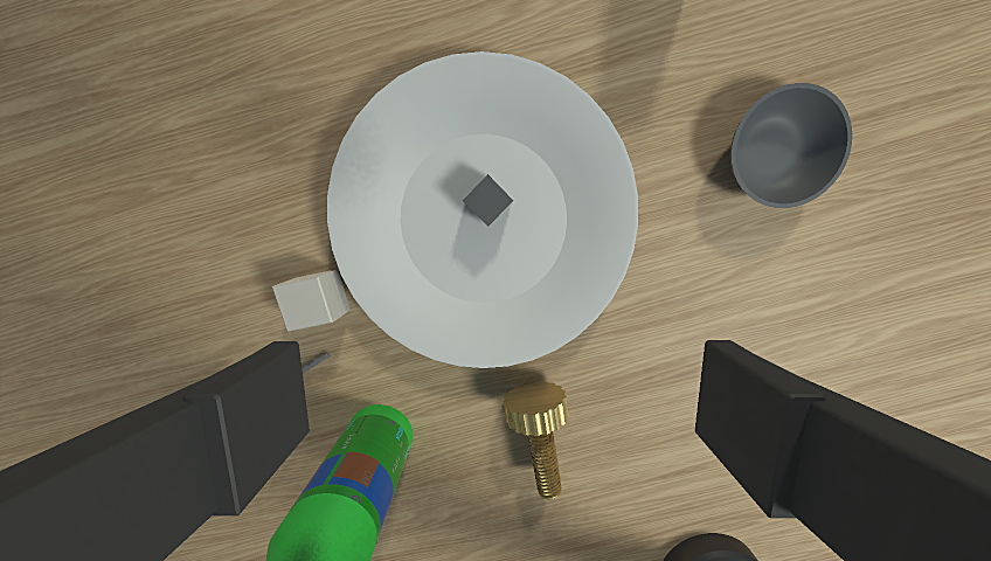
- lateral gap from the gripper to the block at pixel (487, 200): 8 millimetres left
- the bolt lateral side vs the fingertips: Right
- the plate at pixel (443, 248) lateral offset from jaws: 43 millimetres left
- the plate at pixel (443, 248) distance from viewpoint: 274 millimetres
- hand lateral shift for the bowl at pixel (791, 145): 208 millimetres right
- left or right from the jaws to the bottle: Left
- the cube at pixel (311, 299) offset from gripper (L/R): 131 millimetres left
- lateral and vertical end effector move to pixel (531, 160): 22 millimetres right, 79 millimetres up
